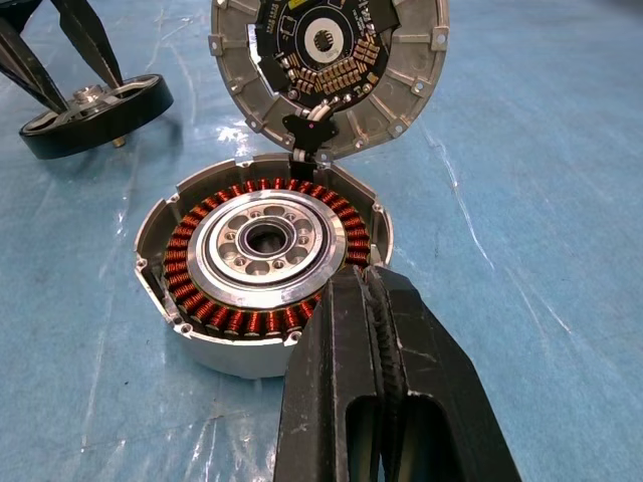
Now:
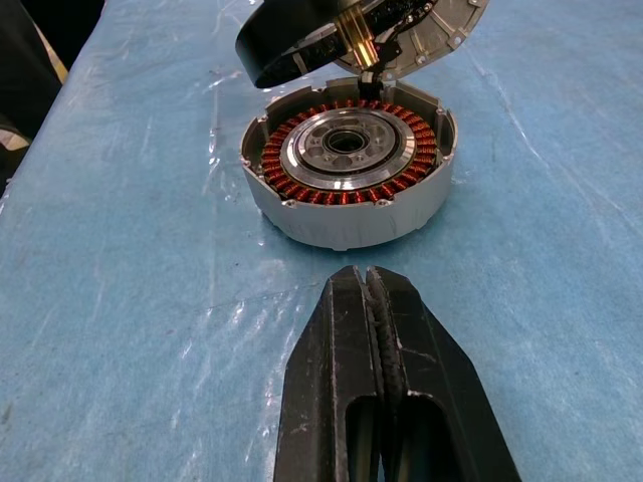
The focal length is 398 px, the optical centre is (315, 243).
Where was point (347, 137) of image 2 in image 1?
[268, 231]
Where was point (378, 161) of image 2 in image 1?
[299, 270]
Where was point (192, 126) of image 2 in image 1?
[104, 182]
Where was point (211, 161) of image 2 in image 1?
[118, 232]
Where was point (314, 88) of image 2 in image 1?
[239, 163]
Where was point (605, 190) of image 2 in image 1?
[551, 302]
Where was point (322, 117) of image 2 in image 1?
[243, 201]
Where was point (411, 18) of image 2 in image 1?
[349, 97]
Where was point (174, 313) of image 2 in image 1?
[32, 456]
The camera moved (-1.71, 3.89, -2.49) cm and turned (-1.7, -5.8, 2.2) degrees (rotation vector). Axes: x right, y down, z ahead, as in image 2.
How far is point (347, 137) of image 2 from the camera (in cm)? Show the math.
Same point in image 1: (268, 231)
Lens distortion: small
Corrected for the turn = (268, 231) rotated by (1.7, 5.8, -2.2) degrees = (308, 220)
Disparity in y = 220 - 137 = 83 px
Pixels from centre = 220 - 243 = -23 px
Depth = (focal length × move down - pixels from centre × move ahead) / disparity = (398 × 3.89 - (-23) × (-2.49)) / 83 = (1548.22 - 57.27) / 83 = 1490.95 / 83 = 18.0 cm
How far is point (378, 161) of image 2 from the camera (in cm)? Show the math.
Same point in image 1: (299, 270)
Lens distortion: small
Corrected for the turn = (299, 270) rotated by (1.7, 5.8, -2.2) degrees = (340, 258)
Disparity in y = 258 - 161 = 97 px
Pixels from centre = 258 - 243 = 15 px
Depth = (focal length × move down - pixels from centre × move ahead) / disparity = (398 × 3.89 - 15 × (-2.49)) / 97 = (1548.22 - (-37.35)) / 97 = 1585.57 / 97 = 16.3 cm
